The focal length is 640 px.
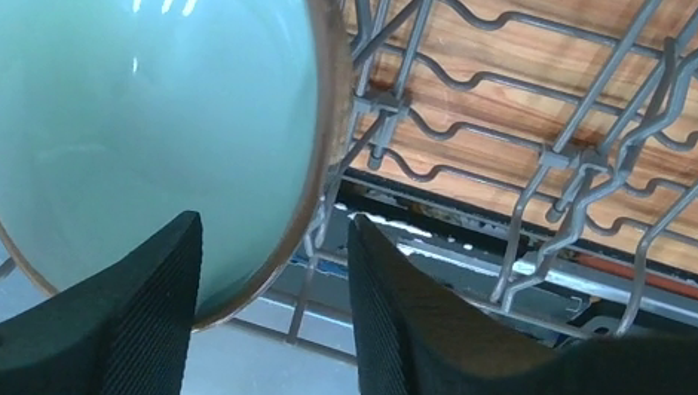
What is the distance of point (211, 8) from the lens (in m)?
0.14

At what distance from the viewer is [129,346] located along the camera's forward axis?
3.33 inches

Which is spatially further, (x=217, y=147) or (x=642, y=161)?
(x=642, y=161)

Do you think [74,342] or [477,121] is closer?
[74,342]

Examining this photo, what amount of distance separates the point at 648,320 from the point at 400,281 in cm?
30.3

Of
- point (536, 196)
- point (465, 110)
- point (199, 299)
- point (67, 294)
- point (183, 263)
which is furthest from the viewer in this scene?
point (536, 196)

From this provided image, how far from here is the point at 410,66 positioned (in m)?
0.25

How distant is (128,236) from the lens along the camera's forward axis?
0.543 ft

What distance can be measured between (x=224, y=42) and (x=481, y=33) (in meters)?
0.12

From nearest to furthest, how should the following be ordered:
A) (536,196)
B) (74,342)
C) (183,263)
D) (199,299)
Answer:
(74,342) → (183,263) → (199,299) → (536,196)

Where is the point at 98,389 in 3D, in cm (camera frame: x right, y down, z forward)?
(-2.8, 2.1, 7.1)

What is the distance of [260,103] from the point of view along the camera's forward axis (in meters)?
0.15

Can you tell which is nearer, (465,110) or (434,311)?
(434,311)

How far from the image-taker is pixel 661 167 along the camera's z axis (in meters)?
0.27

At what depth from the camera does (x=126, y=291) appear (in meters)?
0.09

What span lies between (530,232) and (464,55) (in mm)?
113

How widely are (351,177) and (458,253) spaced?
0.08 meters

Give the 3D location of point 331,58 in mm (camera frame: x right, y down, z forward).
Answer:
(-3, -27, 122)

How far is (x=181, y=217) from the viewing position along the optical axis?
135 mm

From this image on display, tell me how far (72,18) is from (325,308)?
28.8 cm

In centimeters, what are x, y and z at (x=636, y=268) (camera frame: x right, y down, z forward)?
(14.0, 3.3, 32.7)

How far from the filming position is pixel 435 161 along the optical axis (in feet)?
0.98

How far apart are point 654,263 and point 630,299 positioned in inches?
1.17
